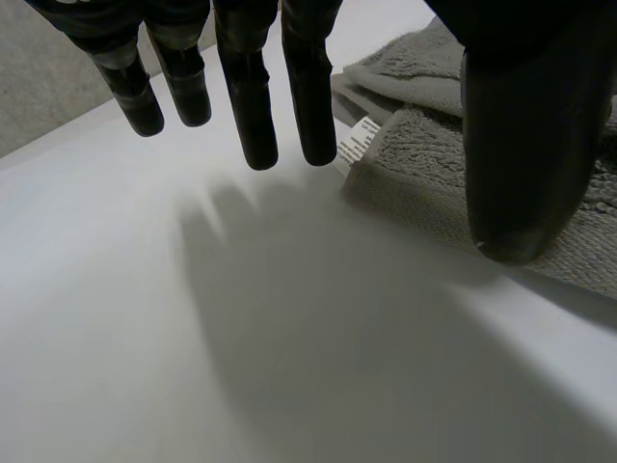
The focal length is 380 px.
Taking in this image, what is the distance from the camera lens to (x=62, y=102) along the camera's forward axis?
1.780ft

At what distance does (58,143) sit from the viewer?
0.465m

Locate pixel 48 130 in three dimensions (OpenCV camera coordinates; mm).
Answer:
(-383, -153, 551)

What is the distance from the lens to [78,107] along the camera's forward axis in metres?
0.553

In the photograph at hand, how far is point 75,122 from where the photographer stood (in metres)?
0.526

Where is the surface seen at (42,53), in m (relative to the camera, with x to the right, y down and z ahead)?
(-0.361, -0.245, 0.508)

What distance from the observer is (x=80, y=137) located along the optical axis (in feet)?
1.383

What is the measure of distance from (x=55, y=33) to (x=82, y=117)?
10.9 cm

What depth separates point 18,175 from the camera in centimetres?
39.6

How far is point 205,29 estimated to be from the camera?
0.570 m

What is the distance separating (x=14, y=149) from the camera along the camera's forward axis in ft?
1.786

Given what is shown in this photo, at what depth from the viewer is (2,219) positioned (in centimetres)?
31.5

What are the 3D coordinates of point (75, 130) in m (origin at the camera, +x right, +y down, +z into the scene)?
(-0.295, -0.131, 0.473)
